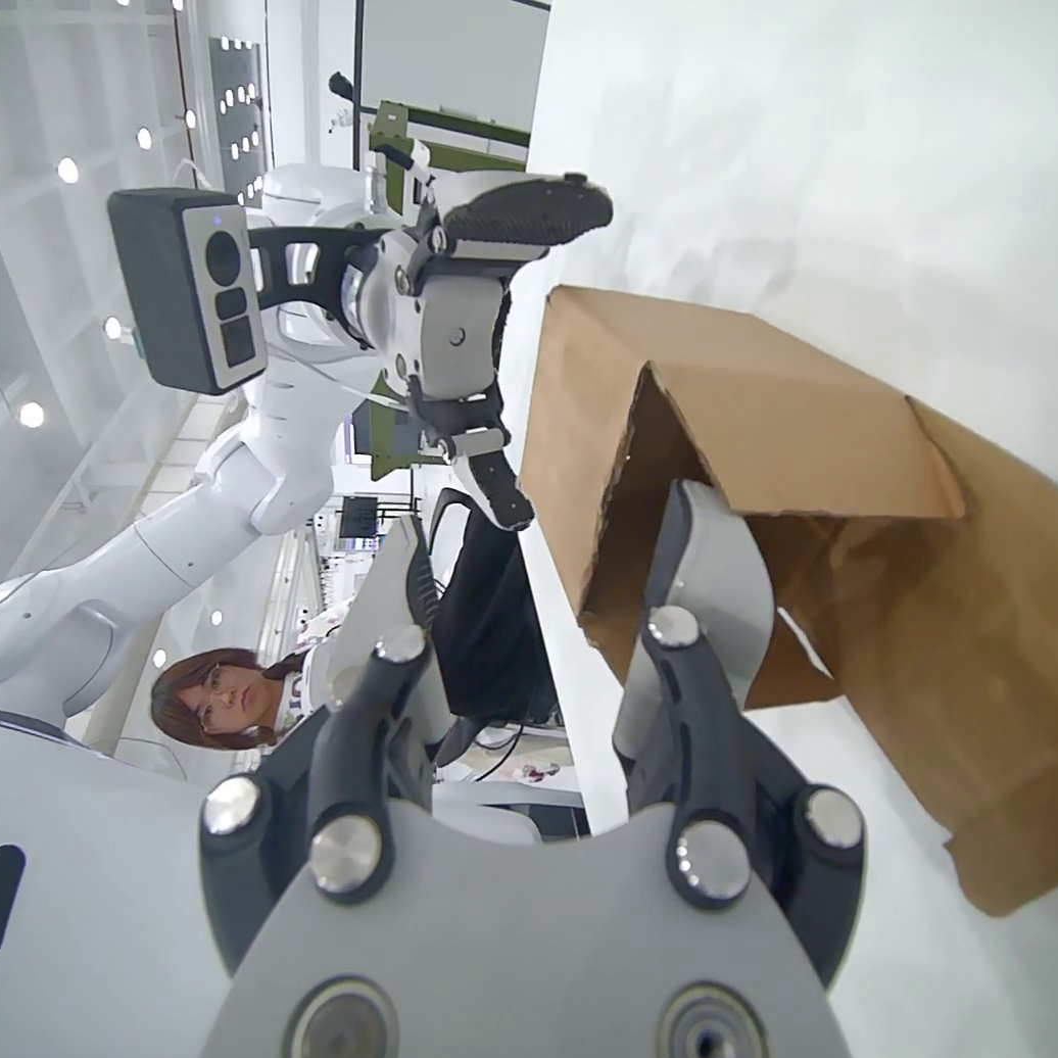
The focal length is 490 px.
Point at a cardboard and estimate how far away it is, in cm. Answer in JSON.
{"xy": [1029, 664], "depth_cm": 9.7}
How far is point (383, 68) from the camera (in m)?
1.233
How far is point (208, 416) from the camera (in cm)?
598.8
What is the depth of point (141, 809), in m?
0.370
